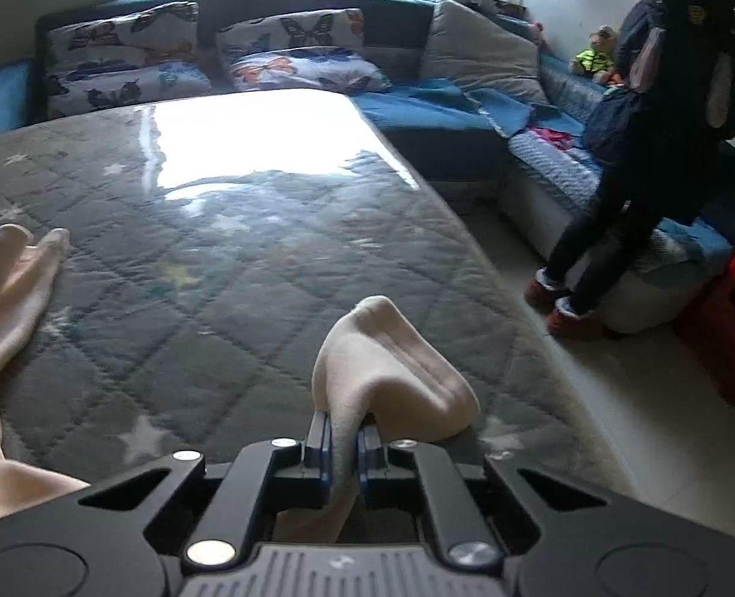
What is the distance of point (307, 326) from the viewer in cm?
22.2

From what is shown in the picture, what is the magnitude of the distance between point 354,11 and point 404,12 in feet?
0.844

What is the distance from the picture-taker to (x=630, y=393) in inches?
42.62

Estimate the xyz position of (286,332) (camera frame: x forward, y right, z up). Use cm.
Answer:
(21.6, -4.0, -1.7)

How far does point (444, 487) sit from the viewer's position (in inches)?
2.96

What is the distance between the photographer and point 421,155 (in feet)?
4.630

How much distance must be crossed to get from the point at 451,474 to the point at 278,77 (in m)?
1.554

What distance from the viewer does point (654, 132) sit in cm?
85.2

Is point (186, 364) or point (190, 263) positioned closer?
point (186, 364)

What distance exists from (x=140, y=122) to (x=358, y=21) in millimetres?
1569

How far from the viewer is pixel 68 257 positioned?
0.236 metres

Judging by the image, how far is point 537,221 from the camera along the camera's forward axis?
1.404 meters

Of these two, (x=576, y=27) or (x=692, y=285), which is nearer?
(x=692, y=285)

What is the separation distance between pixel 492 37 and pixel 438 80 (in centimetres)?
40.5

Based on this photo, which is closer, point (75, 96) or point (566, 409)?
point (566, 409)

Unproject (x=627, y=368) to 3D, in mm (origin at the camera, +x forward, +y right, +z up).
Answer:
(1158, 781, -199)

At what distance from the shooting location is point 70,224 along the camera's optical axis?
260 millimetres
